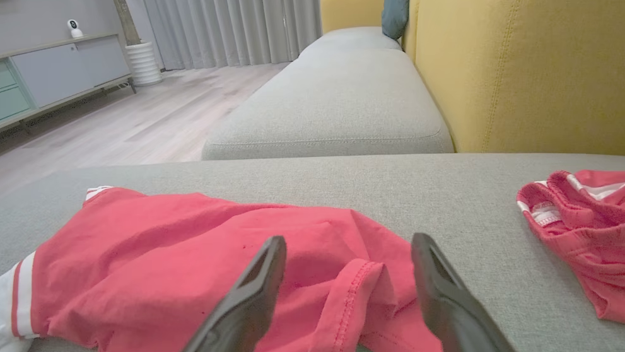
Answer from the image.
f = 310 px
For point (93, 114) and point (155, 209), which is farther from the camera?
Answer:
point (93, 114)
camera distance: point (168, 274) less than point (216, 167)?
Answer:
Yes.
Estimate the true distance between point (216, 167) and point (537, 58). (in millimetres) Just the number.
Answer:
521
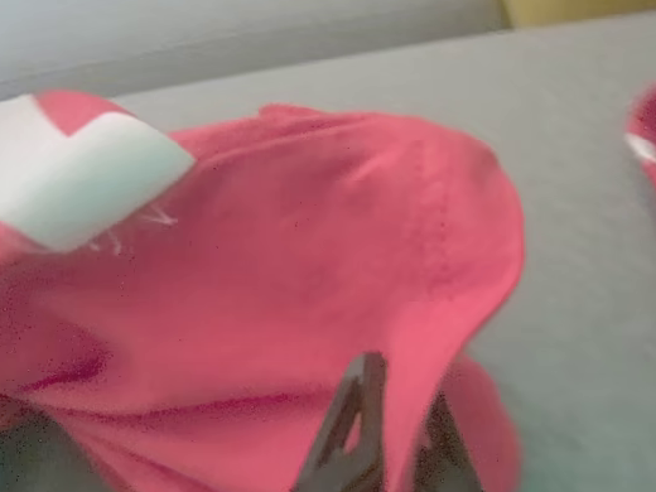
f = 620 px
For point (242, 299) and point (53, 1), which is farther from the camera?
Answer:
point (53, 1)
camera distance: point (308, 30) less than point (540, 202)?
Answer:
No.
Estimate the true distance between point (242, 299) and point (540, 202). (in millimetres) Just the number.
Answer:
156
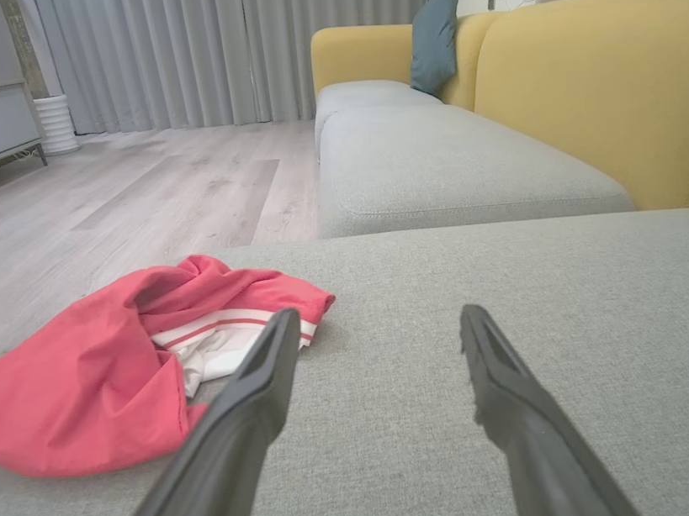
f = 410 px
For point (337, 361) and point (375, 285), which is farther from the camera?
Answer:
point (375, 285)
camera distance: point (50, 73) less than point (471, 97)?
Answer:
No.
Estimate the true distance between point (337, 361) and point (426, 68). (in millimetres) Just the number.
Answer:
1896
